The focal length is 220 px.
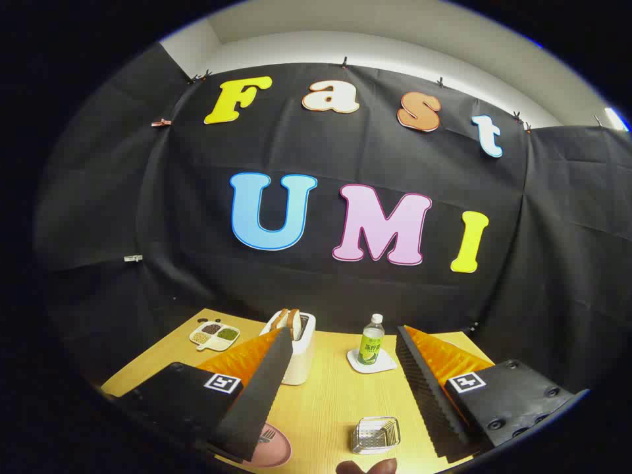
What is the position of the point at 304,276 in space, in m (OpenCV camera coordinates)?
(-0.046, 0.173, 0.811)

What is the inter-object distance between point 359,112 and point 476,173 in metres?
0.577

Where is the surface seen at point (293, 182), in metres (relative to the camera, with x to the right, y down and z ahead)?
(-0.086, -0.233, 0.775)

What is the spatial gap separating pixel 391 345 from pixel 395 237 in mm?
469

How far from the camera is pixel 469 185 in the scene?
0.704 m

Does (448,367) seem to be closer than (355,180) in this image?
Yes

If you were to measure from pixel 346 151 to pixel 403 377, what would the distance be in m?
0.890

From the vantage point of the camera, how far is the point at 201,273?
85.8 centimetres

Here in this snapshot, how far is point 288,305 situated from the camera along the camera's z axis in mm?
833

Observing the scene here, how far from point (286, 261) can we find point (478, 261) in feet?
2.646

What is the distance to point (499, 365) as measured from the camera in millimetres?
51

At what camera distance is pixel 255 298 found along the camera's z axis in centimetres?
84.5

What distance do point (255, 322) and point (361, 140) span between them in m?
0.940

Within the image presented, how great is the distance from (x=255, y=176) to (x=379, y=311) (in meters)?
0.780

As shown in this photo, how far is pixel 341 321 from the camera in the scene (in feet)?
2.683

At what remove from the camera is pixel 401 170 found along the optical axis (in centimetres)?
73.0

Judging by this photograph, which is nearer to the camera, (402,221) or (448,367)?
(448,367)

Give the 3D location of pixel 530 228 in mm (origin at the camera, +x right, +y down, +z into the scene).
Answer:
(983, -62, 629)

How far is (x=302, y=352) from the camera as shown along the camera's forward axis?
1.396 feet

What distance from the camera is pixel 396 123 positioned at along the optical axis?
709 mm

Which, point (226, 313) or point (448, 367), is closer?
point (448, 367)
